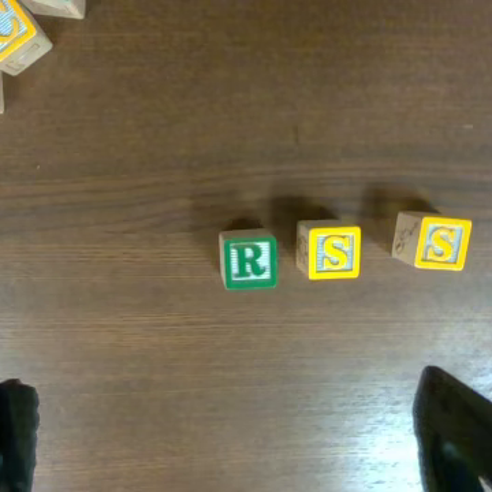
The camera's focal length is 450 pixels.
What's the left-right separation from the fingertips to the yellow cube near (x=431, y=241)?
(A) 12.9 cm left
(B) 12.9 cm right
B
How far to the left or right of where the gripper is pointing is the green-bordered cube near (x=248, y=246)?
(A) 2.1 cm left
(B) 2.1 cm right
B
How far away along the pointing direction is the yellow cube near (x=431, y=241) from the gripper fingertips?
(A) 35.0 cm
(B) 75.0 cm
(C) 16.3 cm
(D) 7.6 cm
C
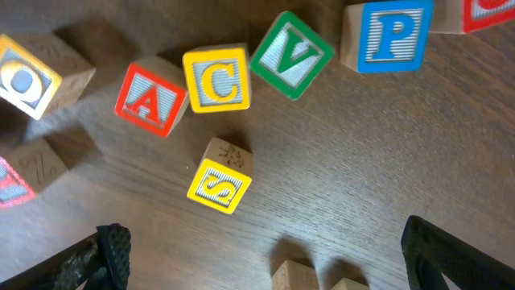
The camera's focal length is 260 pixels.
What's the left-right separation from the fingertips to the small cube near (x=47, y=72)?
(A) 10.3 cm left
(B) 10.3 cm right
A
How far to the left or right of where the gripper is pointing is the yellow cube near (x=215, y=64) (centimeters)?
2.0 cm left
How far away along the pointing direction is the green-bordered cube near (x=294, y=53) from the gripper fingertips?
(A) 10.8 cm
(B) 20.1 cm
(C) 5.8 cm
C
